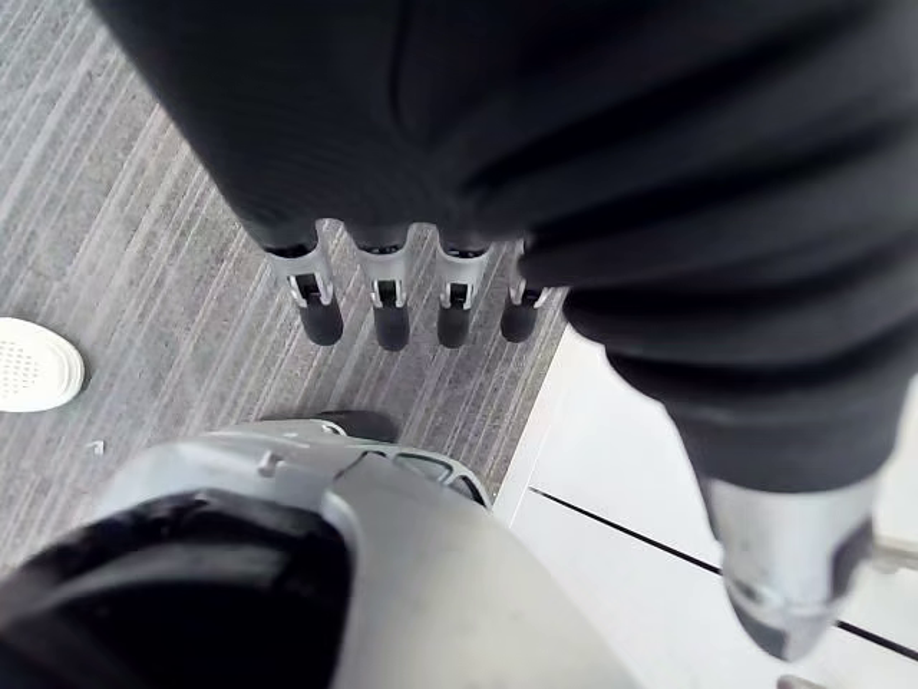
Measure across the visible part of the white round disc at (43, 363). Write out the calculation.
True size ≈ 9.5 cm
Edges: (43, 327), (43, 411)
Apparent size = 411 - 327 = 84 px
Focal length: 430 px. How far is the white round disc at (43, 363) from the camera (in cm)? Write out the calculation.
Distance = focal length × true size / apparent size = 430 × 9.5 / 84 = 48.6 cm
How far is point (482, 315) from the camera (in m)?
0.62
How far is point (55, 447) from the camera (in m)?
0.51
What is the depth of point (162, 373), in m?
0.53
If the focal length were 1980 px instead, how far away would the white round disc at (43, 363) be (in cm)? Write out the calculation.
Distance = focal length × true size / apparent size = 1980 × 9.5 / 84 = 223.9 cm
